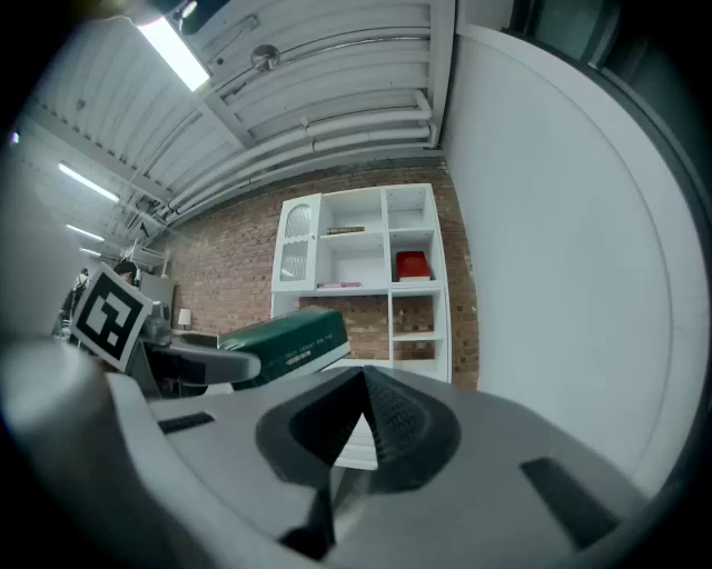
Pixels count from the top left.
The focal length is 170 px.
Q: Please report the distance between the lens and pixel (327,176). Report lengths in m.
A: 1.453 m
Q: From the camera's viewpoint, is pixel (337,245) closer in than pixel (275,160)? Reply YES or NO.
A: YES
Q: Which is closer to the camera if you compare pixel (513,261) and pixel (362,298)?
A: pixel (513,261)
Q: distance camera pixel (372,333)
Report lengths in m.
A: 1.123 m
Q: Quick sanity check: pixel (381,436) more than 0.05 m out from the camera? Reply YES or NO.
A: YES
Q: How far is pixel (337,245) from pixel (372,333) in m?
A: 0.643 m
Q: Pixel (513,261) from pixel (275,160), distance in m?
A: 1.990 m
